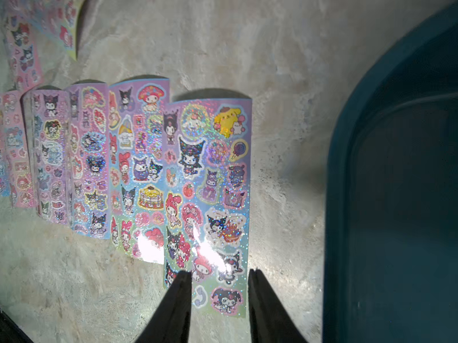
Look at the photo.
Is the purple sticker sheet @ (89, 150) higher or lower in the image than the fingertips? In the image, the purple sticker sheet @ (89, 150) appears higher than the fingertips.
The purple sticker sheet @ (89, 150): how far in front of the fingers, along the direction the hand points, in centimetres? The along-axis distance from the fingertips to the purple sticker sheet @ (89, 150) works out to 14.8 cm.
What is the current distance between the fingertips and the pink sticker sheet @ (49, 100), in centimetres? The pink sticker sheet @ (49, 100) is located 30.0 cm from the end effector's fingertips.
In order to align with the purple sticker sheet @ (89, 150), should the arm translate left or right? To line up with the purple sticker sheet @ (89, 150), the gripper must shift left.
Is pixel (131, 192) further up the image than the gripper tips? Yes.
